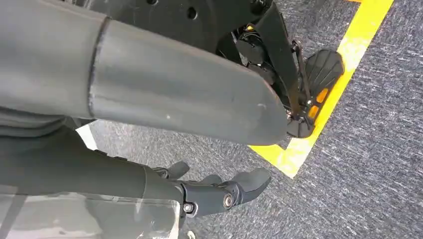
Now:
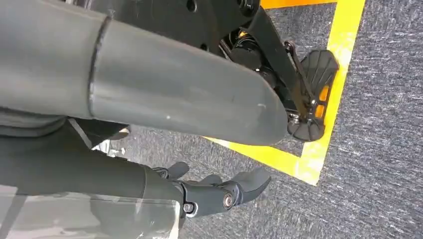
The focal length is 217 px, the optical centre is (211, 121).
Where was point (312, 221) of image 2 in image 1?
[281, 208]
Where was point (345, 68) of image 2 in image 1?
[349, 75]
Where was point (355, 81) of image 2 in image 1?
[355, 90]
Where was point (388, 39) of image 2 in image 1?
[399, 55]
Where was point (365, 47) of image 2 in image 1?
[374, 57]
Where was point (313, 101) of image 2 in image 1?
[308, 102]
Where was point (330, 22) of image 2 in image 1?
[348, 23]
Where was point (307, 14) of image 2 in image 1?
[327, 9]
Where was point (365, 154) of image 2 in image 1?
[344, 161]
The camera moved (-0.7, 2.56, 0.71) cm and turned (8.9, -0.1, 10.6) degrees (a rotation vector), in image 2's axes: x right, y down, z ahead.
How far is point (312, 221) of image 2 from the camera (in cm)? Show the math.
Same point in image 1: (281, 208)
Lens distortion: small
Without the rotation = (281, 208) rotated by (-8.9, 0.1, -10.6) degrees = (306, 234)
Parallax in y = 234 - 221 = 13 px
Pixels from centre = 234 - 121 = 113 px
Depth = (focal length × move down - pixels from centre × move ahead) / parallax = (217 × 2.56 - 113 × 0.71) / 13 = (555.52 - 80.23) / 13 = 475.29 / 13 = 36.6 cm
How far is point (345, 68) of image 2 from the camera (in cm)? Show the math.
Same point in image 1: (349, 75)
Lens distortion: small
Without the rotation = (349, 75) rotated by (-8.9, 0.1, -10.6) degrees = (338, 85)
Parallax in y = 85 - 68 = 17 px
Pixels from centre = 85 - 121 = -36 px
Depth = (focal length × move down - pixels from centre × move ahead) / parallax = (217 × 2.56 - (-36) × 0.71) / 17 = (555.52 - (-25.56)) / 17 = 581.08 / 17 = 34.2 cm
